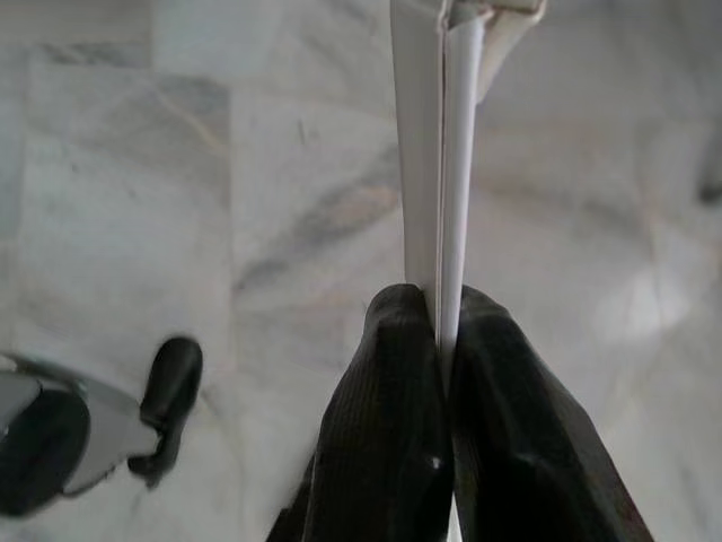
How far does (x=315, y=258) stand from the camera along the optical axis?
70.2cm

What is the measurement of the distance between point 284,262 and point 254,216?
0.087 meters

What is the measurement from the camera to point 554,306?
2.322 ft

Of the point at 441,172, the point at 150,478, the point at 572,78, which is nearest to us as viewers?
the point at 441,172

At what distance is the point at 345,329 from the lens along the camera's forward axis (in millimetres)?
689

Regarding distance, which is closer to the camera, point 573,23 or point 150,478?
point 150,478

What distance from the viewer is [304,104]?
2.411 feet

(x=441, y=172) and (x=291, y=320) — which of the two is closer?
(x=441, y=172)

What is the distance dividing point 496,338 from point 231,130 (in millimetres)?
732

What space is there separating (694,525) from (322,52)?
3.084 feet

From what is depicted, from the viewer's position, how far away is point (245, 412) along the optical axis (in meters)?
0.671

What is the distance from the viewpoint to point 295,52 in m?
0.748

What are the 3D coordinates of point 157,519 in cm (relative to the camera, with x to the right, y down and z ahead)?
(-29.3, 36.8, 64.9)

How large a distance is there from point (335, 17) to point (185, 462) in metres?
0.741

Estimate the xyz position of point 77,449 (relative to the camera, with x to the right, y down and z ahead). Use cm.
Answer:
(-24.0, 15.7, 38.2)

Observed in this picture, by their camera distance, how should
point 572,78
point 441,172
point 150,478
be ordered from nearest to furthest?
point 441,172
point 150,478
point 572,78

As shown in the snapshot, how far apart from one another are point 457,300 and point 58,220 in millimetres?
803

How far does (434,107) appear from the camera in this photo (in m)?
0.066

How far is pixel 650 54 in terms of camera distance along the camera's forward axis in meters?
0.892

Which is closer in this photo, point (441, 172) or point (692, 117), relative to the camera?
point (441, 172)

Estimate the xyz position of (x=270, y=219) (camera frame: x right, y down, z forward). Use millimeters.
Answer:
(-142, -70, 708)

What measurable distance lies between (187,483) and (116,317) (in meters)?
0.268

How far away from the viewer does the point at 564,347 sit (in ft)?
2.295
